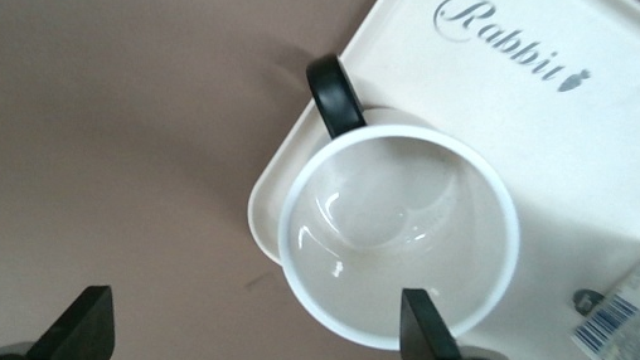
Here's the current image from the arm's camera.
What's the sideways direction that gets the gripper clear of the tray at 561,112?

left

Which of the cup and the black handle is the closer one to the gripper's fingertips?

the black handle

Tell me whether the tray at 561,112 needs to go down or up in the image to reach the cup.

down

